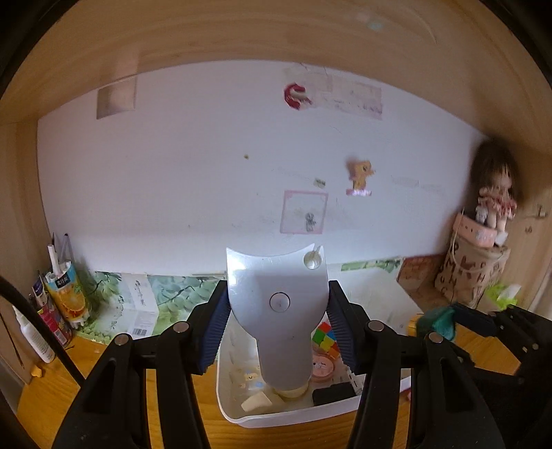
From the surface at [411, 197] to the surface at [281, 288] it is 37.0 centimeters.
Measured from the camera, the farther of the surface at [281, 288] and the surface at [147, 268] is the surface at [147, 268].
The surface at [332, 140] sits 29.3 centimeters from the camera.
The range from the camera to the surface at [243, 316] is 10.2 centimeters.
Between the surface at [411, 197] and the surface at [388, 64], the one that comes first in depth is the surface at [388, 64].
The straight-line distance between the surface at [147, 268] and the surface at [332, 140] is 38.0 centimeters.
